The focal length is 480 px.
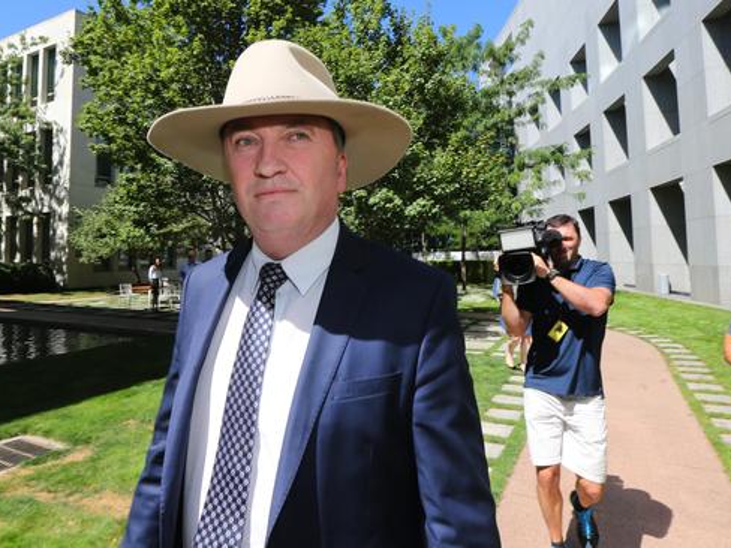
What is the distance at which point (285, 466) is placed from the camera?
136 centimetres

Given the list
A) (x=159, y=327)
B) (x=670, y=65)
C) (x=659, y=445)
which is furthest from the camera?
(x=670, y=65)

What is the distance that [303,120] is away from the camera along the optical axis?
1.67 meters

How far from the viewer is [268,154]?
162cm

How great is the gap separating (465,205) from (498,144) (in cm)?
1269

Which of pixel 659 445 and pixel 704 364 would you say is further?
pixel 704 364

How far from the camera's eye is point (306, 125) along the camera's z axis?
5.45 ft

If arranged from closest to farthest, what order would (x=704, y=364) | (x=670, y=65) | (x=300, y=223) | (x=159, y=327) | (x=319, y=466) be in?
(x=319, y=466)
(x=300, y=223)
(x=704, y=364)
(x=159, y=327)
(x=670, y=65)

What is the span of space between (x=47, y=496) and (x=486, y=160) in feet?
42.9

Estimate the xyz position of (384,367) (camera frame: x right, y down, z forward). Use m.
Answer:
(0.05, 0.27, 1.41)

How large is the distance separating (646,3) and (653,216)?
9.58 meters

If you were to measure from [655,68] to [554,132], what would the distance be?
509 inches

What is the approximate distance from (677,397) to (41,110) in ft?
109

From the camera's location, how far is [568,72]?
3164cm

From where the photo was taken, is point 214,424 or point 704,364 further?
point 704,364

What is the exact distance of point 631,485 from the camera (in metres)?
4.53

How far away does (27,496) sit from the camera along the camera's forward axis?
12.7 feet

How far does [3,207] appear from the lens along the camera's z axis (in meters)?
28.2

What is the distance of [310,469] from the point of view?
1.37 metres

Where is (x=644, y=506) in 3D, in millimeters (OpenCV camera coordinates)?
(2284, 1919, 4156)

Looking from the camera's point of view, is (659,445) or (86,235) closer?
(659,445)

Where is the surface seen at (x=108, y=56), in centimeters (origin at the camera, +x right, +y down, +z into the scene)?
(-793, -671, 1428)

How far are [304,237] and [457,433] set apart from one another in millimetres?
804
